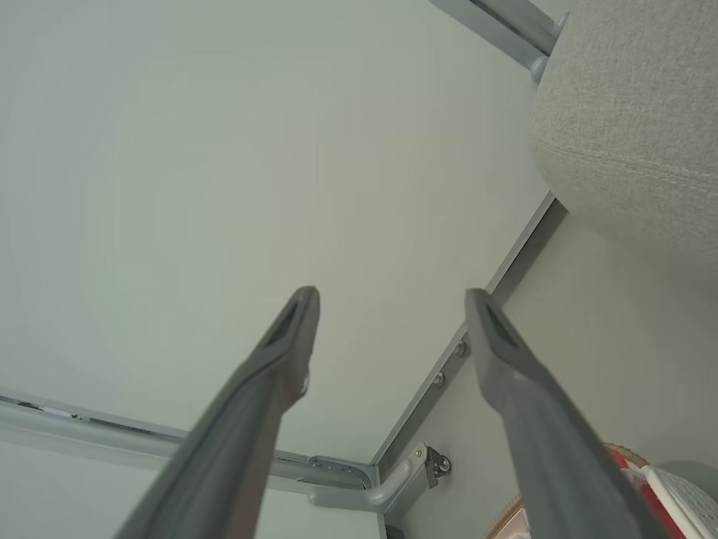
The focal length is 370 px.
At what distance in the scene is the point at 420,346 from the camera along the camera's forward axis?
31.68 inches

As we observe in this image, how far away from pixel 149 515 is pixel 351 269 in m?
0.656

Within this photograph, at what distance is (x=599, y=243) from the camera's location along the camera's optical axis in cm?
61.4

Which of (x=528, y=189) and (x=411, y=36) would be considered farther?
(x=528, y=189)

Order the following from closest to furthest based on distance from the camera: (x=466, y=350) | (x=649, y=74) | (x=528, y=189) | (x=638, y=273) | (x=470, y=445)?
(x=649, y=74) < (x=638, y=273) < (x=528, y=189) < (x=470, y=445) < (x=466, y=350)

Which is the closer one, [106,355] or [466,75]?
[466,75]

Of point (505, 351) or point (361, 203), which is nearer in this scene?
point (505, 351)

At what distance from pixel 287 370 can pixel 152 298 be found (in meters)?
0.708

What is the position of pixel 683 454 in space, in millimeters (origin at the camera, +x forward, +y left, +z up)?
(397, -383, -219)

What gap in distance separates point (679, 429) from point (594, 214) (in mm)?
315

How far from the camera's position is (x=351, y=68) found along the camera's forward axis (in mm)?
564

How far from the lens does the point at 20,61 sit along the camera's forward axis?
509 mm

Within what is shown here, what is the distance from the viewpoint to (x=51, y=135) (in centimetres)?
55.6

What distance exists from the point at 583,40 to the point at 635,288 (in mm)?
403

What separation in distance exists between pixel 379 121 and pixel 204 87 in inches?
10.74

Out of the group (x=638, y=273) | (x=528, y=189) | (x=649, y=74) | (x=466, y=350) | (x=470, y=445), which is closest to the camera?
(x=649, y=74)

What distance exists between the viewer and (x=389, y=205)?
66.2 centimetres

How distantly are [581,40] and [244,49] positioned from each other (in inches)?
18.10

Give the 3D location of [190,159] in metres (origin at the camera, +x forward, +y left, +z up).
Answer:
(0.598, 0.270, 0.176)

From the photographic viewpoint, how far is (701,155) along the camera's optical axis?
18.0 centimetres

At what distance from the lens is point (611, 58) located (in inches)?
9.64

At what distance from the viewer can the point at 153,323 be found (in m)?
0.716

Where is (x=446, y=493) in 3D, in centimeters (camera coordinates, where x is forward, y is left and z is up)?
(76.4, -18.7, -47.8)
